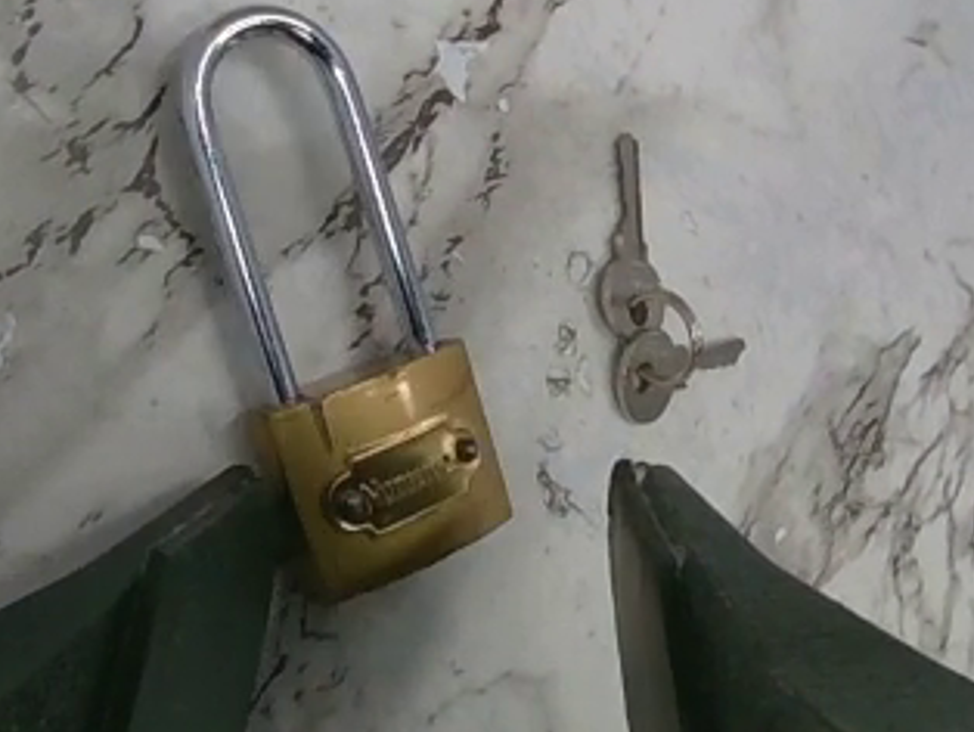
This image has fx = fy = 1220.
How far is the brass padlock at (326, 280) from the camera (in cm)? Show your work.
Actual size ≈ 7.4 cm
Edges: (242, 10), (417, 569)
Apparent size = √((417 - 242)² + (569 - 10)²) = 586 px
Distance = focal length · actual size / apparent size = 1220 · 7.4 / 586 = 15.4 cm
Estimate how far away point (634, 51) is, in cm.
20.5
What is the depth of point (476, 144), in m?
0.180
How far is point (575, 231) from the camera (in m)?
0.193
